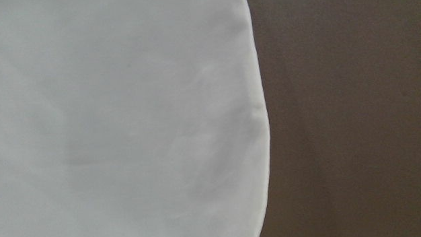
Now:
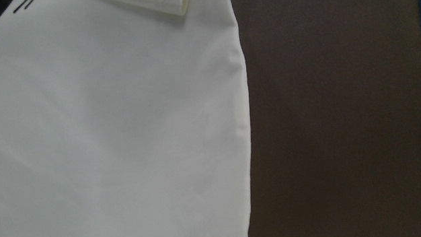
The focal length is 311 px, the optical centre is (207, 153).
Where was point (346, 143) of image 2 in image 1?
[373, 127]
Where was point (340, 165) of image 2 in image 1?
[366, 154]
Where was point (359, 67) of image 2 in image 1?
[390, 36]
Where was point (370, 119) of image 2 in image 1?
[403, 98]
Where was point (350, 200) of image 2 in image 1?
[377, 197]
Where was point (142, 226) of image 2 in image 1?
[116, 226]
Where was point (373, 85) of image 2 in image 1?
[407, 58]
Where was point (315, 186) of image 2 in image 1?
[335, 180]
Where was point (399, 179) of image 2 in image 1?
out of view
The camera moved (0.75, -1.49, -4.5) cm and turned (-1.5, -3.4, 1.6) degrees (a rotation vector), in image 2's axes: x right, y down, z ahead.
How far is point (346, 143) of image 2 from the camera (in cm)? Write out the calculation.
In image 1: (373, 127)
Lens distortion: small
Without the rotation = (373, 127) rotated by (1.5, 3.4, -1.6) degrees = (397, 113)
Parallax in x = 397 - 346 = 51 px
Pixels from centre = 397 - 207 = 190 px
Depth = (focal length * move right - pixels from centre * move ahead) / parallax = (311 * 0.75 - 190 * (-4.5)) / 51 = (233.25 - (-855)) / 51 = 1088.25 / 51 = 21.3 cm
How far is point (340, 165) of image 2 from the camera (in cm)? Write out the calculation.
In image 1: (366, 154)
Lens distortion: small
Without the rotation = (366, 154) rotated by (1.5, 3.4, -1.6) degrees = (390, 141)
Parallax in x = 390 - 340 = 50 px
Pixels from centre = 390 - 207 = 183 px
Depth = (focal length * move right - pixels from centre * move ahead) / parallax = (311 * 0.75 - 183 * (-4.5)) / 50 = (233.25 - (-823.5)) / 50 = 1056.75 / 50 = 21.1 cm
